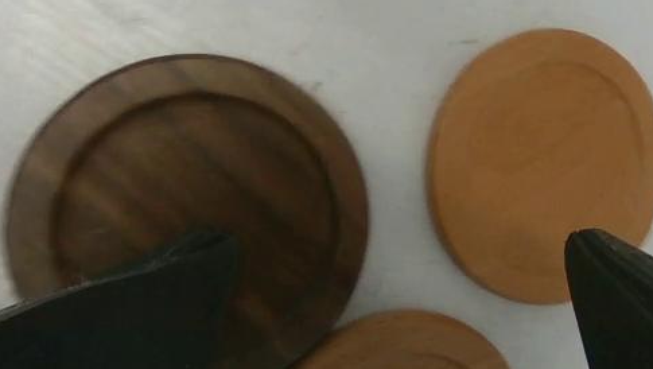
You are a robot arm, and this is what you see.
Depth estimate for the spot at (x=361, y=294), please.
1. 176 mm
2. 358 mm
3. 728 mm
1. 176 mm
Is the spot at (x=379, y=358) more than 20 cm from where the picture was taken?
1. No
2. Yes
1. No
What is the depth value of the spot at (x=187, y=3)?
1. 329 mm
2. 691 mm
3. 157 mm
3. 157 mm
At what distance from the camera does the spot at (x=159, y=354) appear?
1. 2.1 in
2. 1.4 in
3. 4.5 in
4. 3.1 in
3. 4.5 in
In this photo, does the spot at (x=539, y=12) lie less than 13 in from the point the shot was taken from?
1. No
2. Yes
2. Yes
